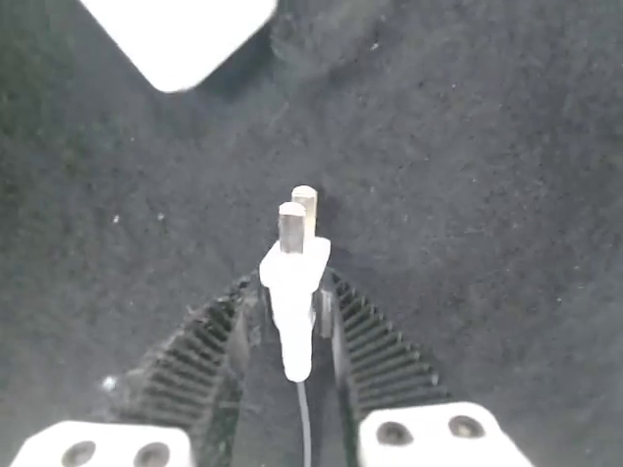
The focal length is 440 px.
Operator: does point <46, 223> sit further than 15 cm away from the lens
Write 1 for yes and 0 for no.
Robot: 0
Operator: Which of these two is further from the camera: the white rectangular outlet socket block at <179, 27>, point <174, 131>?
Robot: Point <174, 131>.
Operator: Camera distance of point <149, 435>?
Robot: ~7.3 cm.
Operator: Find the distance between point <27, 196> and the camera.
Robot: ~11.3 cm.
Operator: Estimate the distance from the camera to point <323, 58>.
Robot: ~10.9 cm.
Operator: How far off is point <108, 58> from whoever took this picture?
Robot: ~10.3 cm.
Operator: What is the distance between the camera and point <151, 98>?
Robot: ~10.8 cm.
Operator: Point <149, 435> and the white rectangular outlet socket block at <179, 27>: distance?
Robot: ~7.2 cm.
